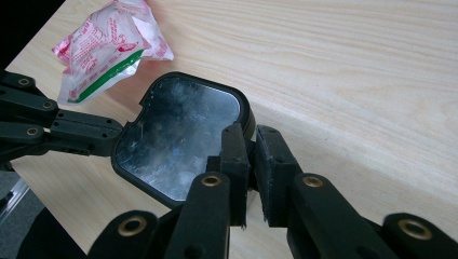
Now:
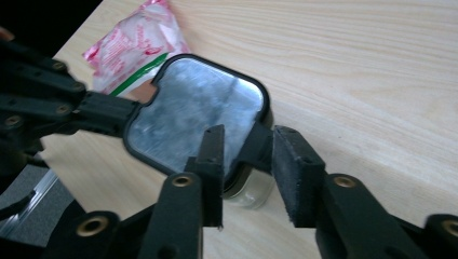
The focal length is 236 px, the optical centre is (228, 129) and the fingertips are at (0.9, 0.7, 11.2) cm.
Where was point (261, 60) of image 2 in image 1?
[244, 57]
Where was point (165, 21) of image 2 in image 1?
[141, 14]
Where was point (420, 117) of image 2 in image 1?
[407, 117]
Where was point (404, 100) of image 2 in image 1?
[391, 100]
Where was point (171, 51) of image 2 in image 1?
[147, 47]
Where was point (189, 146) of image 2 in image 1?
[167, 161]
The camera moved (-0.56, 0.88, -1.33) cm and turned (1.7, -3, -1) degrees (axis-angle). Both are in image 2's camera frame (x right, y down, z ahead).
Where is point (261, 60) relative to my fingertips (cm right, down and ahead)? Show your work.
Match in image 1: (244, 57)
Lens distortion: small
Corrected for the turn = (244, 57) rotated by (-1.7, 3, 1) degrees = (257, 65)
Shift in y = 65 - 60 = 5 px, too small to triangulate
Depth by eye: about 26.5 cm
Right of the camera = (x - centre x) * depth / focal length = (261 - 228) * 26.5 / 236 = 3.7 cm
Down from the camera = (y - centre y) * depth / focal length = (60 - 129) * 26.5 / 236 = -7.7 cm
From the fingertips = (right, down, depth) - fingertips = (3.7, -7.7, 26.5) - (0.9, 0.7, 11.2) = (2.8, -8.4, 15.3) cm
Between the fingers? no
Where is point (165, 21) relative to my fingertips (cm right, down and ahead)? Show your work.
Match in image 1: (141, 14)
Lens distortion: small
Corrected for the turn = (141, 14) rotated by (-1.7, 3, 1) degrees = (158, 23)
Shift in x = 158 - 165 = -7 px, too small to triangulate
Depth by eye: about 28.3 cm
Right of the camera: about -7.6 cm
Down from the camera: about -13.1 cm
From the fingertips = (right, down, depth) - fingertips = (-7.6, -13.1, 28.3) - (0.9, 0.7, 11.2) = (-8.5, -13.8, 17.1) cm
Between the fingers? no
